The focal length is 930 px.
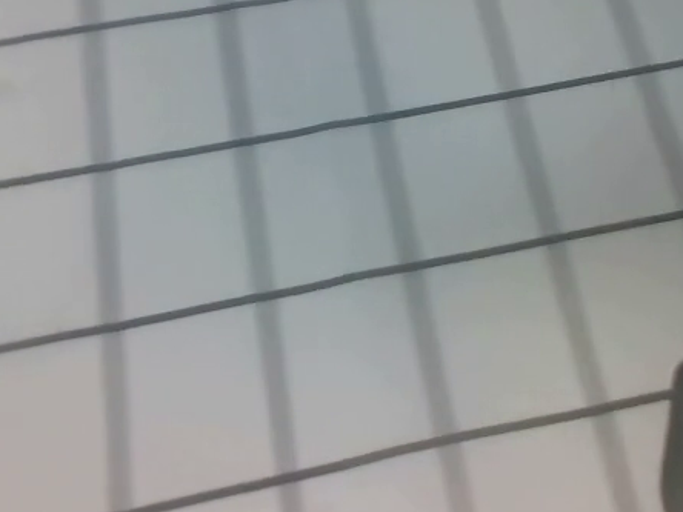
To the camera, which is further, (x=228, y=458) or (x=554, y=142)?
(x=554, y=142)

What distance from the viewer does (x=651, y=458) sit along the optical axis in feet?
0.789

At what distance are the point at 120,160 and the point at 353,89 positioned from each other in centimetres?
7.4

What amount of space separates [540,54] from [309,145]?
81mm

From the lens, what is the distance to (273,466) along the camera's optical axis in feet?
0.794

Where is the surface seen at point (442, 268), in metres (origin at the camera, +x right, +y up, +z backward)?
(0.029, -0.004, -0.265)

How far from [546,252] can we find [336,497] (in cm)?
9.2

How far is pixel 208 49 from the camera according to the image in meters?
0.299

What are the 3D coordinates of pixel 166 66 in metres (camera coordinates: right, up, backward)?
(-0.055, 0.060, -0.297)

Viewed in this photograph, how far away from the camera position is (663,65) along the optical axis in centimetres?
29.6

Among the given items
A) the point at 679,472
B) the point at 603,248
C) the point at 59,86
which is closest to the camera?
the point at 679,472

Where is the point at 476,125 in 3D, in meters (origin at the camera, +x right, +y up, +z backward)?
(0.042, 0.041, -0.286)

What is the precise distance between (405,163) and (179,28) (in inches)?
3.47

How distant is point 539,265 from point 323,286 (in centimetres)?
6.2

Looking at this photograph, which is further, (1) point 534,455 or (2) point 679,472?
(1) point 534,455

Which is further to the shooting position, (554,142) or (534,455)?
(554,142)

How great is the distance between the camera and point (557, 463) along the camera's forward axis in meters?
0.240

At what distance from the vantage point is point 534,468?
0.787 feet

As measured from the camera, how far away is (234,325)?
25.9 centimetres

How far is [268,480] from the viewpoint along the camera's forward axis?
24.1 centimetres

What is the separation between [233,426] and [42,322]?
62mm

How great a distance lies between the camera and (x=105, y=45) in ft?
0.987

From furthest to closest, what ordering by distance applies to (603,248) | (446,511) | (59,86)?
(59,86) → (603,248) → (446,511)
